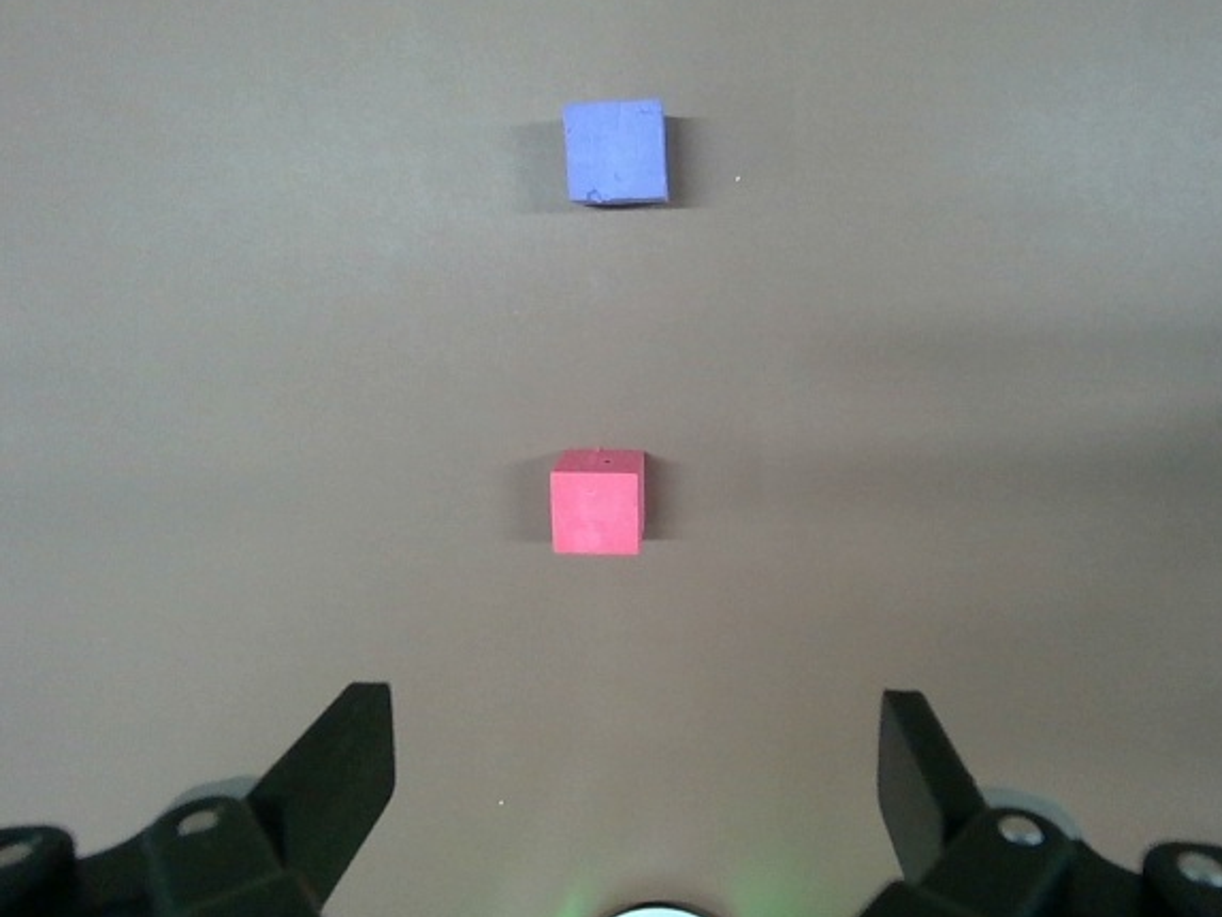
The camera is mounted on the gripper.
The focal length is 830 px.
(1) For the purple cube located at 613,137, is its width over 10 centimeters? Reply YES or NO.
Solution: NO
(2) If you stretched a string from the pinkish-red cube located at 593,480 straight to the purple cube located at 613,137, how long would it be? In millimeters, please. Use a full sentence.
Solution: The distance from the pinkish-red cube located at 593,480 to the purple cube located at 613,137 is 223 millimeters.
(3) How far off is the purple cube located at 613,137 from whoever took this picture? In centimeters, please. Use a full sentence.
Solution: Measured from the camera, the purple cube located at 613,137 is 51.3 centimeters away.
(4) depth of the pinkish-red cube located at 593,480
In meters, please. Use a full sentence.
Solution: The depth of the pinkish-red cube located at 593,480 is 0.561 meters.
